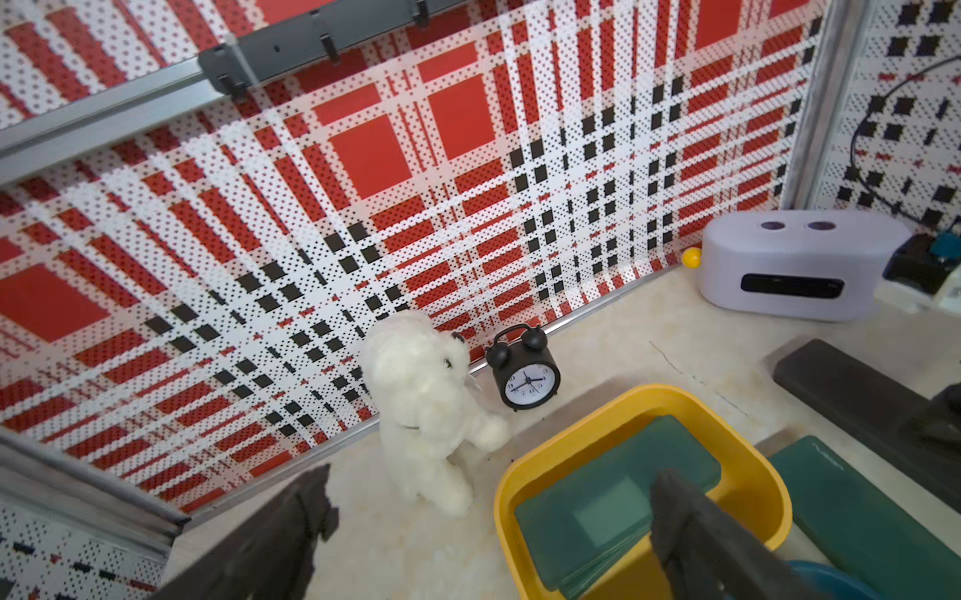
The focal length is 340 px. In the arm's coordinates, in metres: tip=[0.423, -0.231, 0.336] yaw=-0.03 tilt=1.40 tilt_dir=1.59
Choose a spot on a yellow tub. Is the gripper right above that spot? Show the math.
Yellow tub: at (749, 492)
Going straight down, the gripper lands: below the image
Offset right in the image ≈ 0.181 m
Offset up in the image ≈ 0.105 m
Image right, in the arm's axes = (cos(yaw), sin(yaw)) = (cos(-0.03), sin(-0.03)) = (1.000, -0.030)
Image up, in the arm's axes = (-sin(yaw), cos(yaw)) = (0.030, 1.000)
Move = offset right * image right + offset up * image up = 0.181 * (1.000, -0.030) + 0.105 * (0.030, 1.000) = (0.184, 0.100) m
Goal = tip + move = (0.423, -0.231) + (0.184, 0.100) = (0.607, -0.131) m
Length of the move = sqrt(0.184^2 + 0.100^2) = 0.209 m
Lined up (within 0.02 m)? 0.209 >= 0.02, so no
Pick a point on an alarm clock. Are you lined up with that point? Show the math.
Alarm clock: at (522, 361)
Going straight down, the gripper lands: below the image
Offset right in the image ≈ -0.015 m
Offset up in the image ≈ 0.259 m
Image right, in the arm's axes = (cos(yaw), sin(yaw)) = (cos(-0.03), sin(-0.03)) = (1.000, -0.030)
Image up, in the arm's axes = (-sin(yaw), cos(yaw)) = (0.030, 1.000)
Move = offset right * image right + offset up * image up = -0.015 * (1.000, -0.030) + 0.259 * (0.030, 1.000) = (-0.007, 0.259) m
Goal = tip + move = (0.423, -0.231) + (-0.007, 0.259) = (0.416, 0.028) m
Length of the move = sqrt((-0.007)^2 + 0.259^2) = 0.259 m
Lined up (within 0.02 m)? 0.259 >= 0.02, so no
